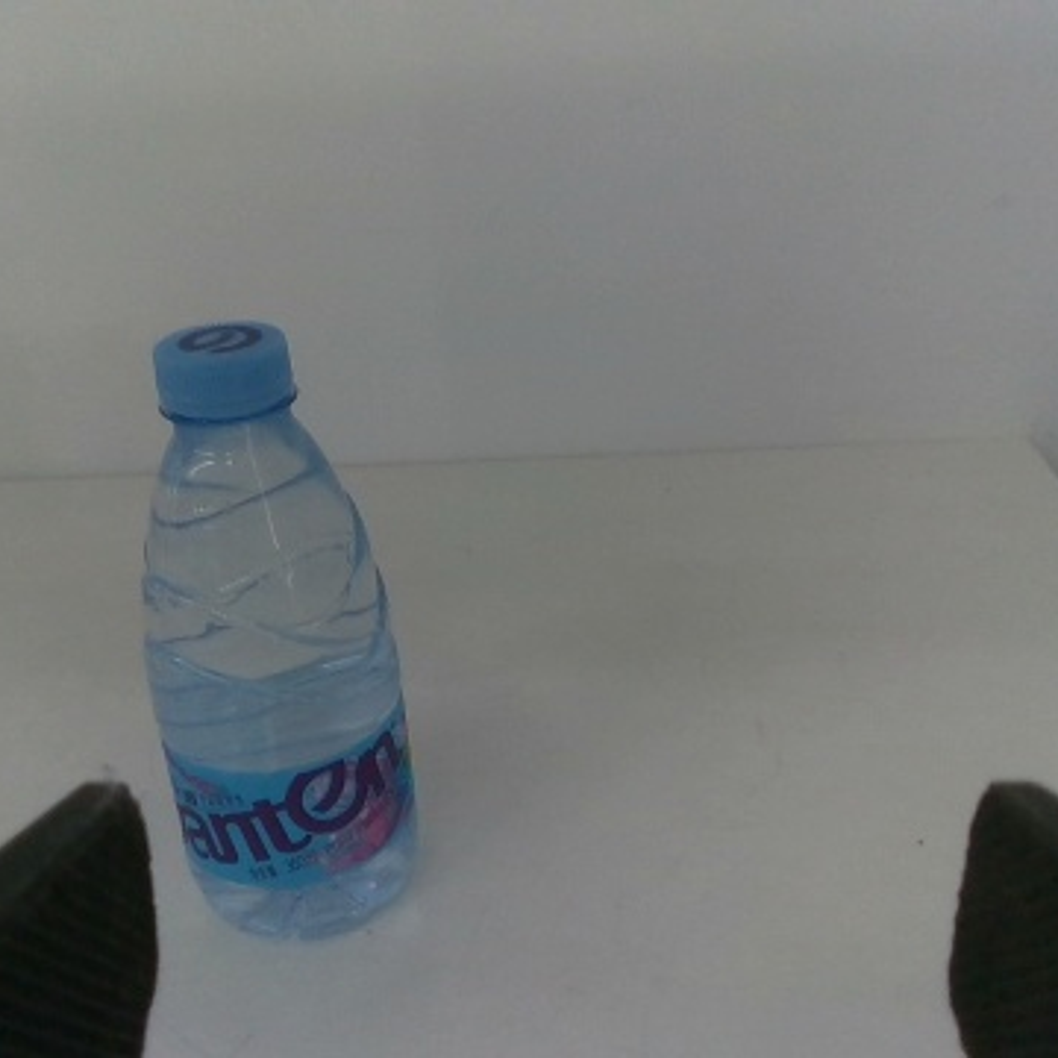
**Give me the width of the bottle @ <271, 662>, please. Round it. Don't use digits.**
six centimetres

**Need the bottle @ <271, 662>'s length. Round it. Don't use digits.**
sixteen centimetres

